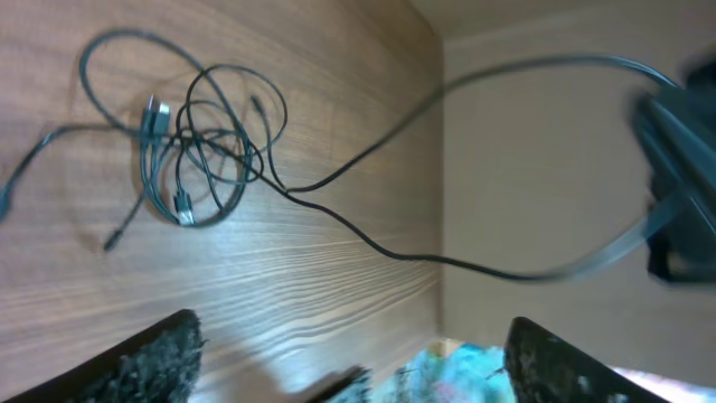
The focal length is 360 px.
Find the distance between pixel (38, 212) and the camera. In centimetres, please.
I'd say 27.1 centimetres.

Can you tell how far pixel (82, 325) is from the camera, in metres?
Somewhere near 0.294 metres.

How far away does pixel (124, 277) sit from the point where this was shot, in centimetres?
32.0 centimetres, roughly.

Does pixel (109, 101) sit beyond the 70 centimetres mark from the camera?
No.

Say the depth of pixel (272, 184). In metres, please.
Looks like 0.464 metres.

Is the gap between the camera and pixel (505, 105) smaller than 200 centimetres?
Yes.

